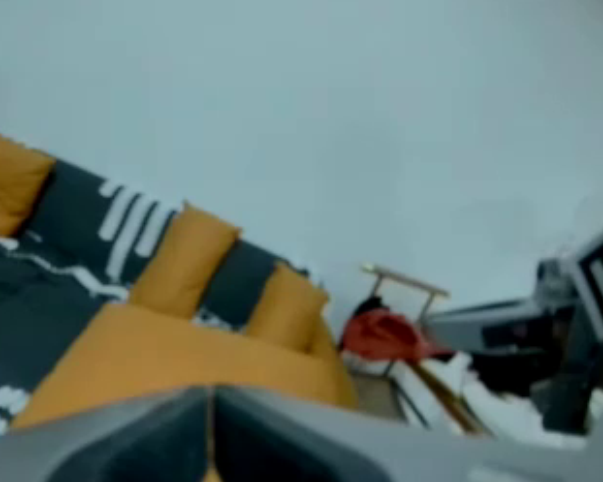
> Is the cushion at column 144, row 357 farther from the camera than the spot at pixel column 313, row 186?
no
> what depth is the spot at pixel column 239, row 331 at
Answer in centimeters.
83.1 centimeters
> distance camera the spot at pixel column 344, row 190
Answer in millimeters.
929 millimeters
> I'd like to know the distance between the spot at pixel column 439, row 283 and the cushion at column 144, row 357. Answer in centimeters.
97.2 centimeters
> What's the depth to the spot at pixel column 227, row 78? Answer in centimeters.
80.4 centimeters
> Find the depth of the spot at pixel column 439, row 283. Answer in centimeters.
104.9 centimeters
